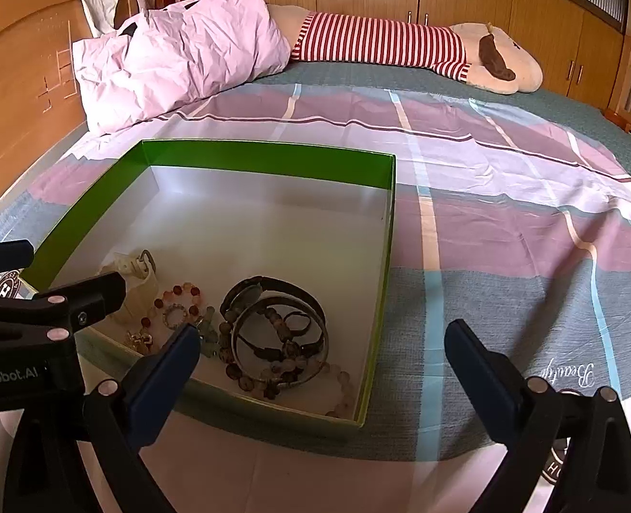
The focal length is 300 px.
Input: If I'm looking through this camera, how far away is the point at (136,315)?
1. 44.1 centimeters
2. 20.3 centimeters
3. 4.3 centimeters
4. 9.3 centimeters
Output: 2. 20.3 centimeters
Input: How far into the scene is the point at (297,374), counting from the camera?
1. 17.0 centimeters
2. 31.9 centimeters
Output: 1. 17.0 centimeters
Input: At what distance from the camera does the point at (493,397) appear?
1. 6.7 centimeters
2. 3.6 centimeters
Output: 1. 6.7 centimeters
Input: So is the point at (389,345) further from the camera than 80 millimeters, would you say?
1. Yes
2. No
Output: 1. Yes
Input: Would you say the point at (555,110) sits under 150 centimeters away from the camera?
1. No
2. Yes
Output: 2. Yes
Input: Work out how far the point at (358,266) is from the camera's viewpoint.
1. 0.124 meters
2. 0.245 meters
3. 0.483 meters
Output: 2. 0.245 meters
